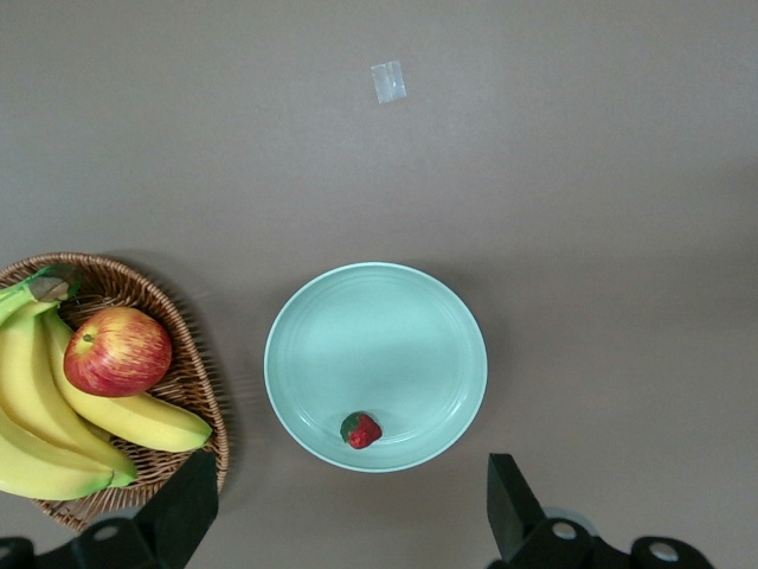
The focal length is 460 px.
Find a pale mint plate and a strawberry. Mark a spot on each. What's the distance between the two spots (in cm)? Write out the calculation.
Pale mint plate: at (374, 338), depth ≈ 42.2 cm
Strawberry: at (359, 429), depth ≈ 41.3 cm
Offset across the image ≈ 8.3 cm
Depth offset = 42.2 - 41.3 = 0.9 cm
Total distance = √(offset across the image² + depth offset²) = √(8.3² + 0.9²) = 8.3 cm
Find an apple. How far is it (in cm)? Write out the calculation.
Location: (116, 356)
Edge pixels: (117, 306), (117, 396)
Span in the image = 396 - 306 = 90 px
Physical span ≈ 7.2 cm
Depth = focal length · physical span / span in the image = 460 · 7.2 / 90 = 36.8 cm
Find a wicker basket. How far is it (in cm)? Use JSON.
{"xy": [111, 283], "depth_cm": 39.7}
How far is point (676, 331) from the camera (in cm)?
42.3
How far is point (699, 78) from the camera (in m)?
0.378
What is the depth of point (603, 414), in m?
0.441
